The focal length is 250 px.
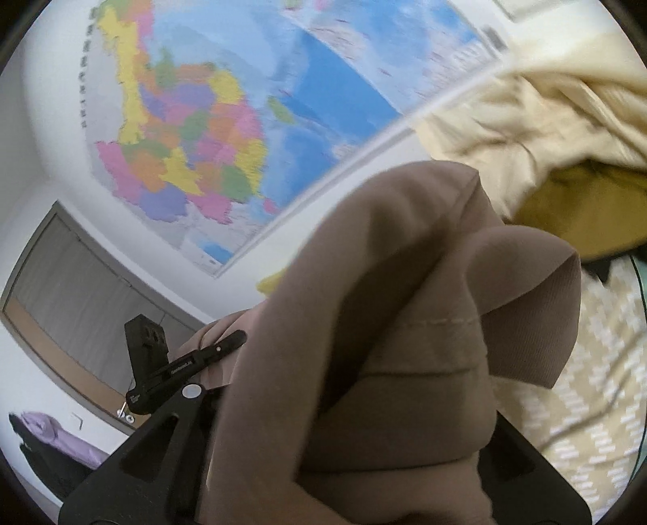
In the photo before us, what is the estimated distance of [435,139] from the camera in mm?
189

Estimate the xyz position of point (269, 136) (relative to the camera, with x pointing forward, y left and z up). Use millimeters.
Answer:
(287, 72, 160)

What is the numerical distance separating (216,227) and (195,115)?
273 mm

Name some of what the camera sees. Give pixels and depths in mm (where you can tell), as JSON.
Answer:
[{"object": "wall map", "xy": [227, 133], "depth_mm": 301}, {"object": "pink garment", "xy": [384, 323]}]

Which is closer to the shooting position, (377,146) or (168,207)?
(377,146)

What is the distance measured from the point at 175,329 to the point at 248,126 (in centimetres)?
127.0

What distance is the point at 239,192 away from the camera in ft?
1.308

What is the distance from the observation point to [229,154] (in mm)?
332

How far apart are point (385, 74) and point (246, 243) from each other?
43.4 cm

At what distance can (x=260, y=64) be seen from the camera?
205 mm

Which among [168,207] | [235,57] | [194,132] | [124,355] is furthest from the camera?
[124,355]

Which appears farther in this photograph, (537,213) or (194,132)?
(194,132)

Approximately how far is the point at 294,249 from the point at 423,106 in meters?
0.349

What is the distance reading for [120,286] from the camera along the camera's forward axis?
113.9cm

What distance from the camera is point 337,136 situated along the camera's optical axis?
0.260 meters

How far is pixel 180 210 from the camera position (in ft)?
1.672

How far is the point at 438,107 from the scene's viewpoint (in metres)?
0.188

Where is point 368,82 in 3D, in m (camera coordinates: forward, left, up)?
(0.196, -0.042, 0.174)
